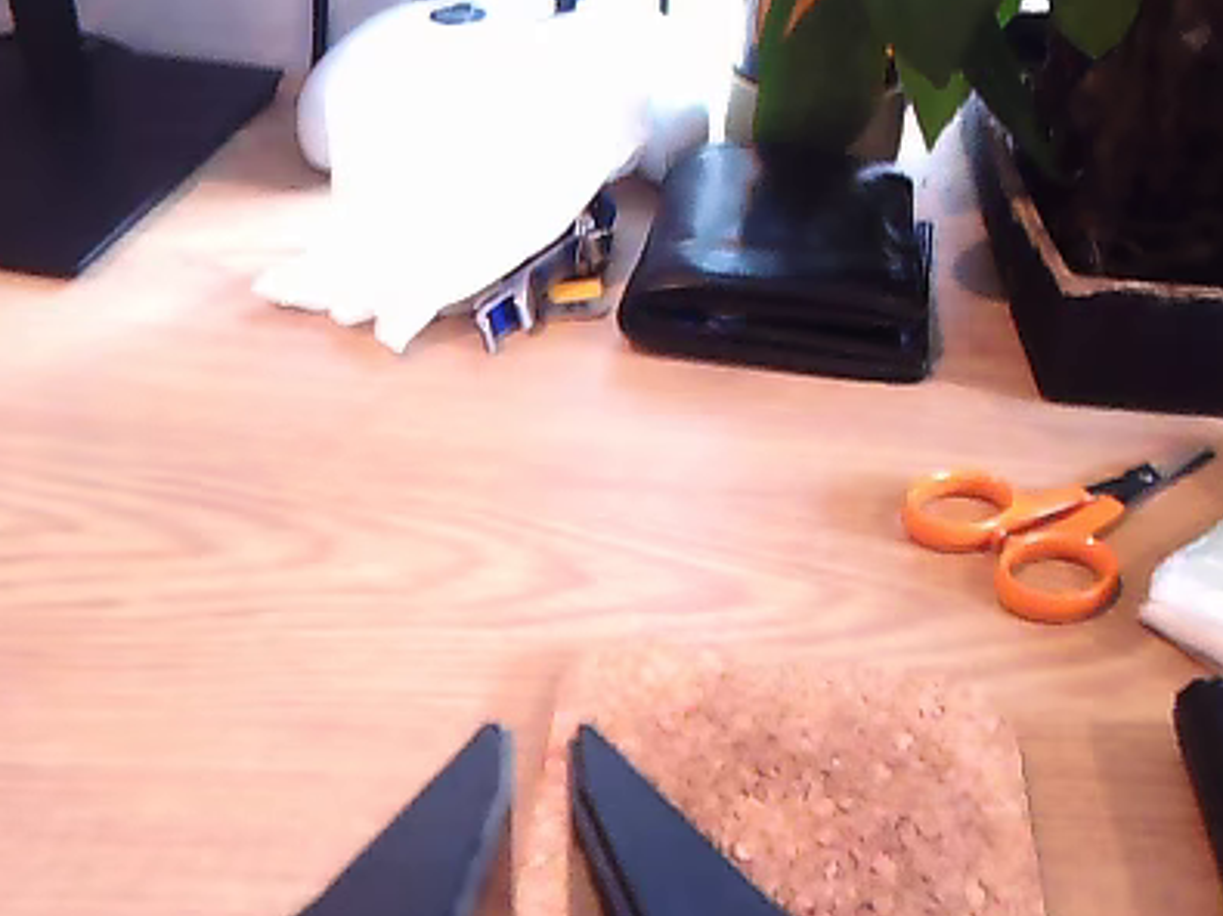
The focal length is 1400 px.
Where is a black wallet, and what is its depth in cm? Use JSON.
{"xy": [791, 270], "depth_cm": 43.1}
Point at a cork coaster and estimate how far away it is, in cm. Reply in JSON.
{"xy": [859, 787], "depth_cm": 29.7}
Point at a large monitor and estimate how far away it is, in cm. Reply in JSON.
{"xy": [13, 153], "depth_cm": 54.5}
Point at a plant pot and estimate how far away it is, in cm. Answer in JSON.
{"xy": [1113, 341], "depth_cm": 39.8}
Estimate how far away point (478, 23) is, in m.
0.493
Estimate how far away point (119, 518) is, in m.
0.375
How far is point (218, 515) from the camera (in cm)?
37.6
